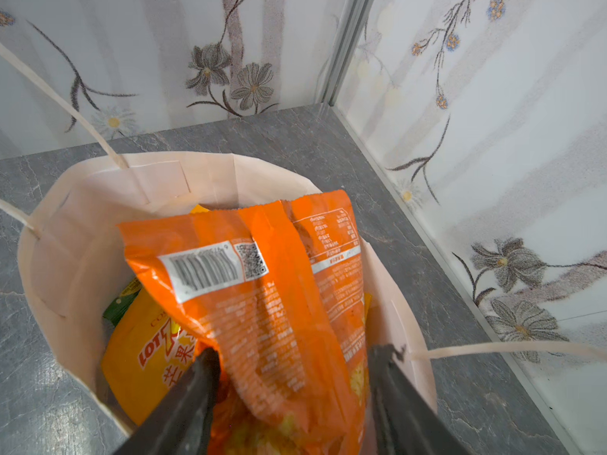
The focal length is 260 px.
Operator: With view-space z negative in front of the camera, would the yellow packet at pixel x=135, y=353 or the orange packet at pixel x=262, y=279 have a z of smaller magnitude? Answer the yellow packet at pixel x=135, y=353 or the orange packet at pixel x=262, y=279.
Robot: The orange packet
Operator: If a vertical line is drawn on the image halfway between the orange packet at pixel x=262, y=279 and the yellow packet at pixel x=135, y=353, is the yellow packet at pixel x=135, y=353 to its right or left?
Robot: Left
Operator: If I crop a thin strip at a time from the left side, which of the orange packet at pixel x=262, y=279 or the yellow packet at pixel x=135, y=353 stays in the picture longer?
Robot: The orange packet
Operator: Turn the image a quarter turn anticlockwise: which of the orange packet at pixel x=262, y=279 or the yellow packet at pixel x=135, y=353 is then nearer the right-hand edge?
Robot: The yellow packet
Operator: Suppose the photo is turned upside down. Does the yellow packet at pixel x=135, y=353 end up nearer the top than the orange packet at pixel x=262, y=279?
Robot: Yes
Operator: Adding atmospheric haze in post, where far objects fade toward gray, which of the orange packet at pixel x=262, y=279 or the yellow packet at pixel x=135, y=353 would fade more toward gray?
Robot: The yellow packet
